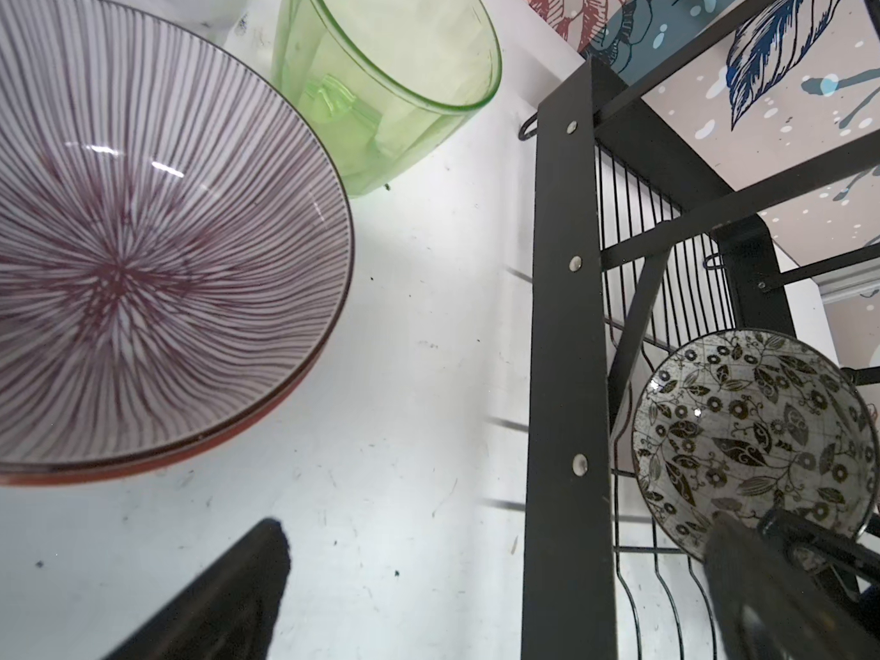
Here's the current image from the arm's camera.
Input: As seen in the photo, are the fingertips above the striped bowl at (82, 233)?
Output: no
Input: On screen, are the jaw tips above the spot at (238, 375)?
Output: no
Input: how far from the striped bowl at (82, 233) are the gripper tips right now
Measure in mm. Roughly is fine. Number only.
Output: 145
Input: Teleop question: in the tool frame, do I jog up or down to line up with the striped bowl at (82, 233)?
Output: up
